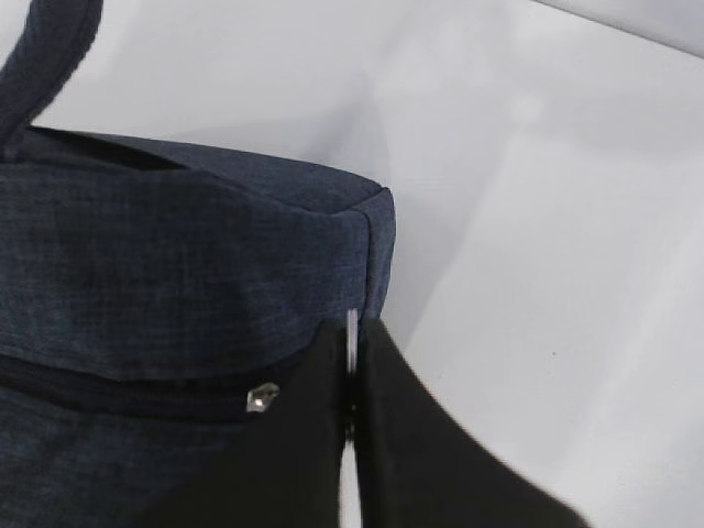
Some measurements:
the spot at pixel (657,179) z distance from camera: 26.7 centimetres
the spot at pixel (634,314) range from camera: 25.9 centimetres
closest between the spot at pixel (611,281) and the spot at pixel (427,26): the spot at pixel (611,281)
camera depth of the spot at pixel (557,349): 26.4 centimetres
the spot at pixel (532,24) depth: 29.7 centimetres
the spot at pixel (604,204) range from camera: 27.1 centimetres
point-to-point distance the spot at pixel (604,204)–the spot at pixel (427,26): 14.0 centimetres
